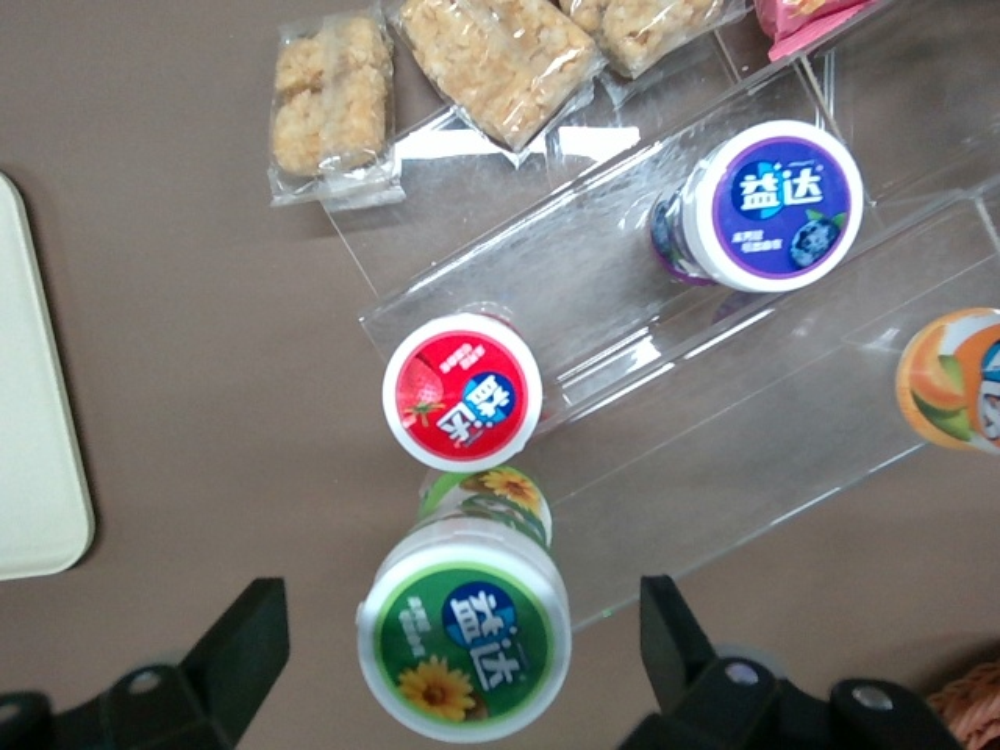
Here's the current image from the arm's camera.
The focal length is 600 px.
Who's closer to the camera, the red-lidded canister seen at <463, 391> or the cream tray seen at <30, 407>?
That would be the red-lidded canister.
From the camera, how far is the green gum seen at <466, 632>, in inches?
It's 5.8 inches away.
